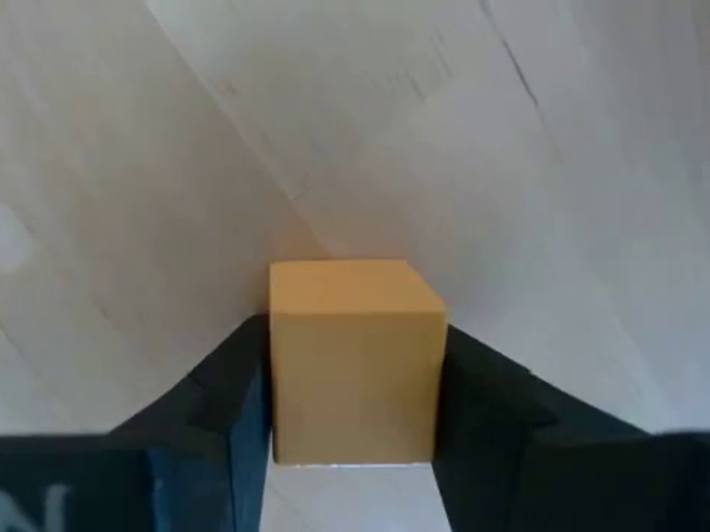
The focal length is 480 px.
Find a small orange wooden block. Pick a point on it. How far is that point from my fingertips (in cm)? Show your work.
Where the fingertips would meet: at (338, 345), depth ≈ 10.9 cm
Small orange wooden block: at (355, 309), depth ≈ 7.9 cm
Forward = object depth - fingertip depth = 7.9 - 10.9 = -3.0 cm
Right of the fingertips ≈ 0.0 cm
Down from the fingertips ≈ -1.1 cm
Straight-line distance = sqrt(forward^2 + right^2 + down^2) = sqrt((-3.0)^2 + 0.0^2 + (-1.1)^2) = 3.2 cm
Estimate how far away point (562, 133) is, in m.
0.098
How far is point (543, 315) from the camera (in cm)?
10.9
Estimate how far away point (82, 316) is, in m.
0.099
